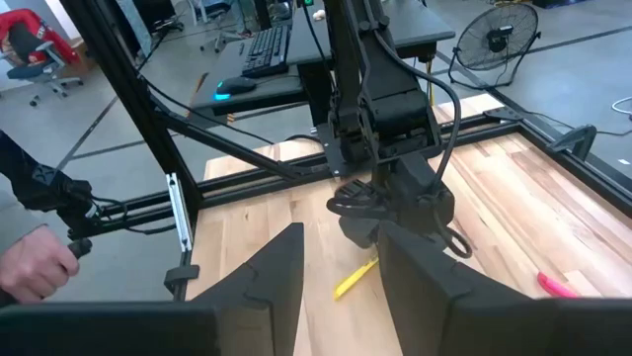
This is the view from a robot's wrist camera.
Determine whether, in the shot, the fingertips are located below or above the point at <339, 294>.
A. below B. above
B.
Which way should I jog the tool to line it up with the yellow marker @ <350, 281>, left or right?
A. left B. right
B.
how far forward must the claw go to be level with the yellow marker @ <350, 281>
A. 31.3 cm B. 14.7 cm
A.
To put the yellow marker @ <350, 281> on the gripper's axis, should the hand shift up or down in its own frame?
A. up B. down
B.
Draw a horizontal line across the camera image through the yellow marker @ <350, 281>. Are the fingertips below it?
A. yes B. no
B.
